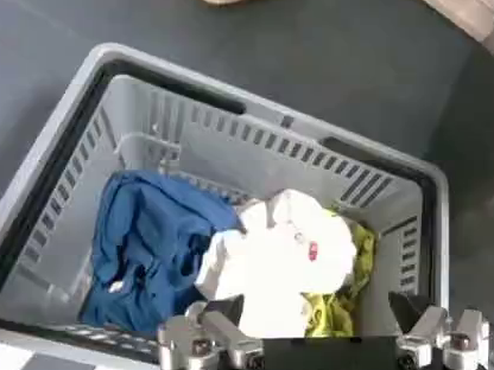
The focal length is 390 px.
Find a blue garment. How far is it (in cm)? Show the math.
Position in the image: (162, 217)
Edges: (149, 332), (175, 178)
Span in the image = sqrt((175 - 149)**2 + (332 - 178)**2) = 156 px
Real span ~ 19.9 cm
Distance from the camera = focal length * real span / span in the image = 390 * 19.9 / 156 = 49.7 cm
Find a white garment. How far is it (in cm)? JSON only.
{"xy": [272, 262], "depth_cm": 50.6}
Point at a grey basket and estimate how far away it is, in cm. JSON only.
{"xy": [145, 115], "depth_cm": 48.9}
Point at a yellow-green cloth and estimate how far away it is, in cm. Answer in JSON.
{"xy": [330, 323], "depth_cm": 52.3}
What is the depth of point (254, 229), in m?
0.54
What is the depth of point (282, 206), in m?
0.56
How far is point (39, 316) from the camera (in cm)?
39.1
